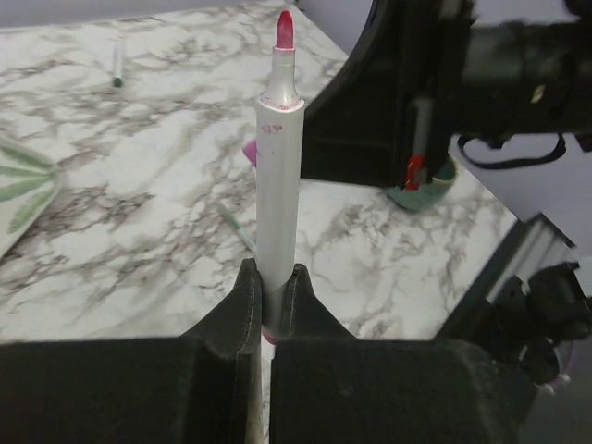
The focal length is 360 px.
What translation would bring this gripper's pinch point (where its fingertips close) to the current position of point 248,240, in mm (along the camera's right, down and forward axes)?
(-58, -1, 318)

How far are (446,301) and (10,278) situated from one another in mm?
541

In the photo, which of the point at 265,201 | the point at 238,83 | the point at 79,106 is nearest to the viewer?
the point at 265,201

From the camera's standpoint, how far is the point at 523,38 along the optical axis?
17.1 cm

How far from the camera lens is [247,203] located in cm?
49.9

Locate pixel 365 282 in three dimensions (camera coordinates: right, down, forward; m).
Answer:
(0.093, 0.078, 0.503)

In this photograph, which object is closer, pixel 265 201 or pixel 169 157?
pixel 265 201

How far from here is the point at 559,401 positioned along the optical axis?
0.512 m

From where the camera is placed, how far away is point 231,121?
1.869ft

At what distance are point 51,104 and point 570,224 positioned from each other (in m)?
0.908

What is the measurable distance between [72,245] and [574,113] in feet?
1.457

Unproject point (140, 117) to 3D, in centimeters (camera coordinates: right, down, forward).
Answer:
(-22.4, -15.4, 50.9)

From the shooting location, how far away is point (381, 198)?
0.604 m

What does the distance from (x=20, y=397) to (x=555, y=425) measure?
2.113 ft

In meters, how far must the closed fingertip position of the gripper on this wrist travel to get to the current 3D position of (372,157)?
0.095

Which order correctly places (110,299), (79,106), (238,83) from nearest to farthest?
1. (110,299)
2. (79,106)
3. (238,83)

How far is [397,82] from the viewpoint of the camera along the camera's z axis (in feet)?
0.576

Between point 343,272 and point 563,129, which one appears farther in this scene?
point 343,272

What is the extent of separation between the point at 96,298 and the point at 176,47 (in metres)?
0.450

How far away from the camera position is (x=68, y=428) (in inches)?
1.16

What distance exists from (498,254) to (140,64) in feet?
2.224

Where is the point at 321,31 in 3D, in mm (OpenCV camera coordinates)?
(52, -439, 813)

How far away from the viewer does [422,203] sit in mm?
581

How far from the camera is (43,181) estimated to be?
0.409 meters

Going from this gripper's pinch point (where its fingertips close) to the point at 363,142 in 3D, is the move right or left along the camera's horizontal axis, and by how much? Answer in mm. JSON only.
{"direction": "right", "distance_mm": 43}

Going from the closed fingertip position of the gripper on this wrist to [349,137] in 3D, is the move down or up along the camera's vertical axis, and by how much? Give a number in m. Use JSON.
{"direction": "up", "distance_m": 0.069}

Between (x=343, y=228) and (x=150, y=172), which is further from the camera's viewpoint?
(x=343, y=228)
